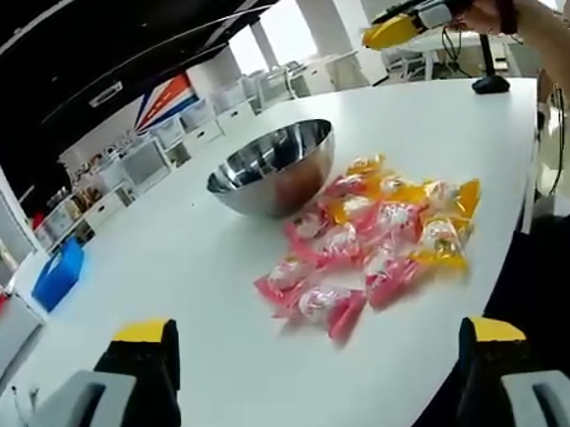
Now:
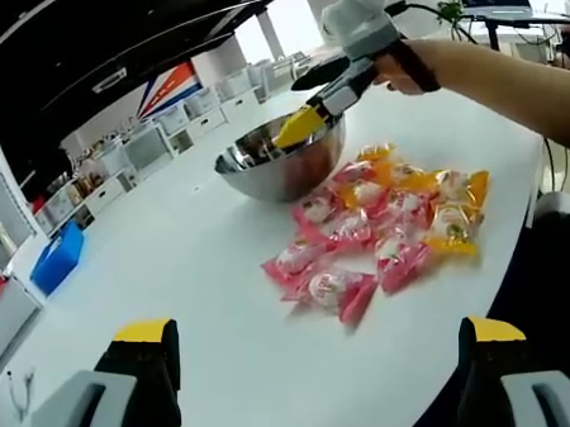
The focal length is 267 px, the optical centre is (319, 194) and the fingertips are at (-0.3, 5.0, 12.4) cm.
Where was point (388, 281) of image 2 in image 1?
[375, 298]
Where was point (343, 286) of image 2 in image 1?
[333, 303]
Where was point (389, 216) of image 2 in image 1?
[378, 230]
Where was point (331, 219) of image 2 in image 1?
[321, 235]
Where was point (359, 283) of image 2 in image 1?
[348, 299]
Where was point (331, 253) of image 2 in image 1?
[320, 270]
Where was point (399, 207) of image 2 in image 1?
[388, 221]
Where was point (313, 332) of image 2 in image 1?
[304, 348]
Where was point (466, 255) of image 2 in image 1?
[454, 269]
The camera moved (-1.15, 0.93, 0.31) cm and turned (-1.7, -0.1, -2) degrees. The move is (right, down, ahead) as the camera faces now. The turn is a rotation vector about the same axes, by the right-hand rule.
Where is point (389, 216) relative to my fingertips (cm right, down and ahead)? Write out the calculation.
Match in image 1: (378, 230)
Lens distortion: small
With the camera's turn undone = (378, 230) rotated by (1.7, 0.1, 2) degrees = (377, 224)
Parallax in x = 377 - 389 = -12 px
Pixels from centre = 377 - 319 = 58 px
Depth = (focal length * move right - pixels from centre * move ahead) / parallax = (267 * (-1.15) - 58 * 0.31) / (-12) = (-307.05 - 17.98) / (-12) = -325.03 / (-12) = 27.1 cm
Right of the camera ~ 7.3 cm
Down from the camera ~ 2.3 cm
From the fingertips = (right, down, depth) - fingertips = (7.3, 2.3, 27.1) - (-0.3, 5.0, 12.4) = (7.6, -2.7, 14.7) cm
Between the fingers? no
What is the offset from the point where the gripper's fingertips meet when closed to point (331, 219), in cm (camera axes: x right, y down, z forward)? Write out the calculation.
Match in image 1: (321, 235)
Lens distortion: too large to triangulate
Depth by eye ~ 30.3 cm
Right of the camera = (x - centre x) * depth / focal length = (331 - 319) * 30.3 / 267 = 1.4 cm
Down from the camera = (y - centre y) * depth / focal length = (219 - 194) * 30.3 / 267 = 2.8 cm
From the fingertips = (right, down, depth) - fingertips = (1.4, 2.8, 30.3) - (-0.3, 5.0, 12.4) = (1.7, -2.2, 17.9) cm
Between the fingers? no
